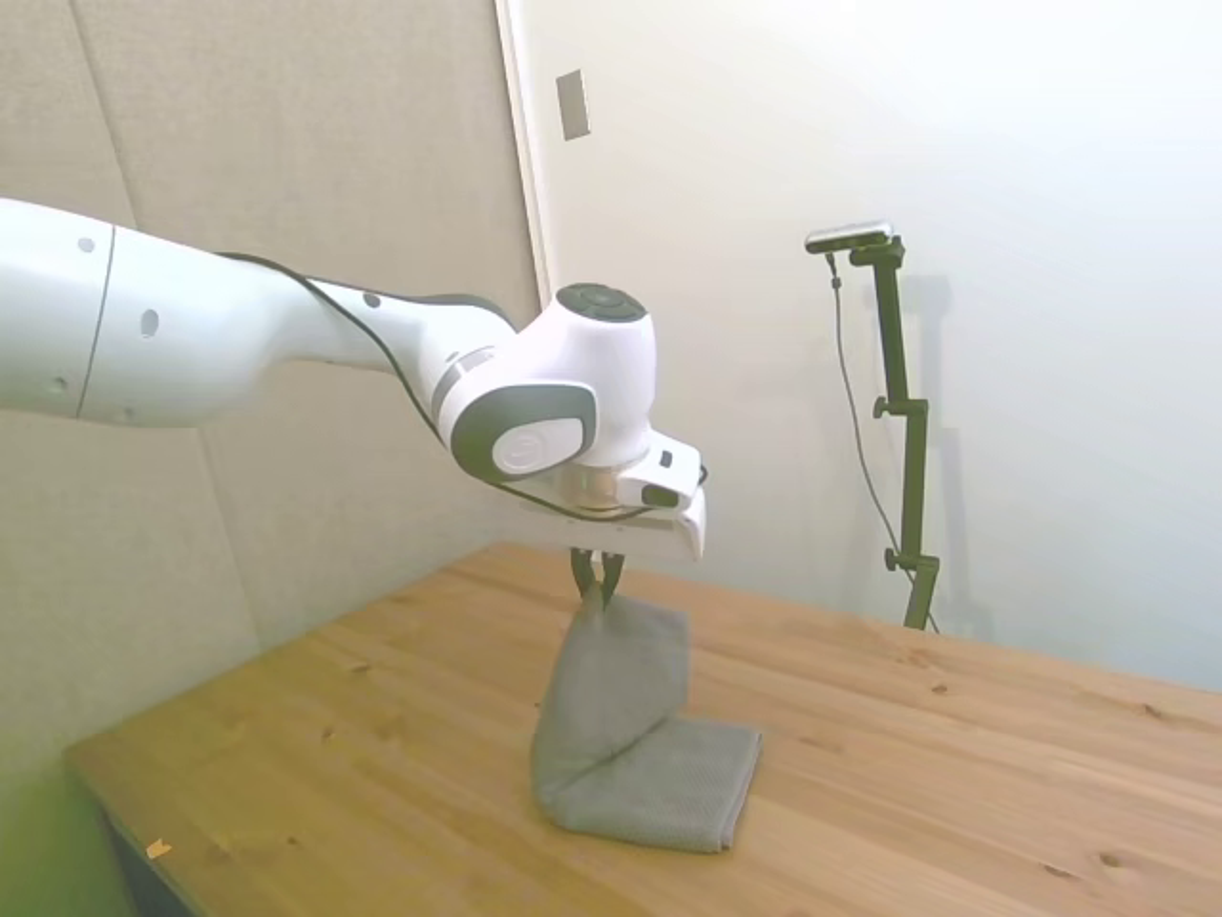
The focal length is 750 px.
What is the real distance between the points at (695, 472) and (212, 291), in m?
0.390
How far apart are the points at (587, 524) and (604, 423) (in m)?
0.139
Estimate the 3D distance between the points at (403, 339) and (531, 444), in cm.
14.3
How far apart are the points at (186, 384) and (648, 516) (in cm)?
38.6
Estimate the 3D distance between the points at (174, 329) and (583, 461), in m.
0.308
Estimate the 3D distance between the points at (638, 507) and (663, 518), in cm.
3.3
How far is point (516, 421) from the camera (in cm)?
52.5
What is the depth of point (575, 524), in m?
0.692
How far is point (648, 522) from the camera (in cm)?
67.7
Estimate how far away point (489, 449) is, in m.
0.534
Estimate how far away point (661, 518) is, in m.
0.672
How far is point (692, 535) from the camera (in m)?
0.669
